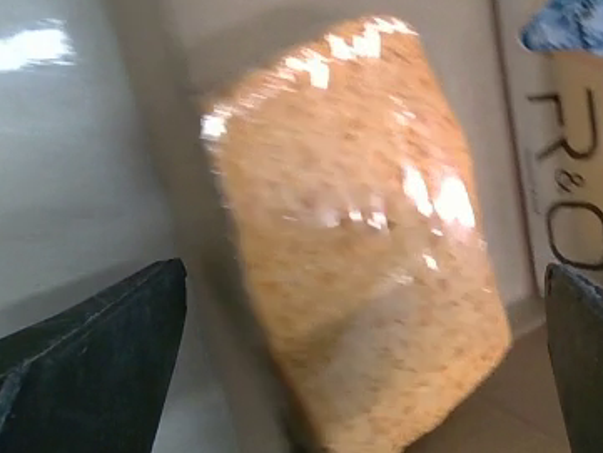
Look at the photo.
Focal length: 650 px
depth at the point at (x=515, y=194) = 228 mm
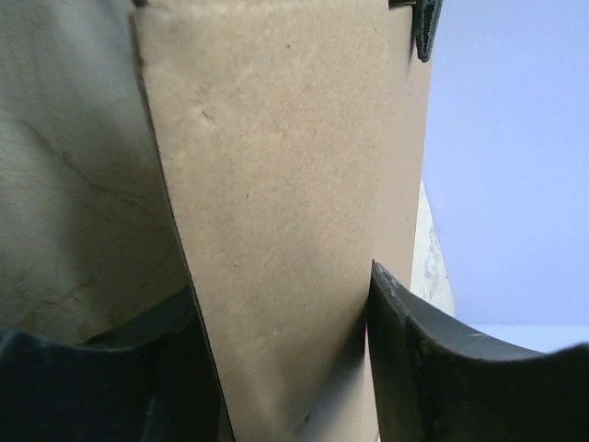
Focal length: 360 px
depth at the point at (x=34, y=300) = 137 mm
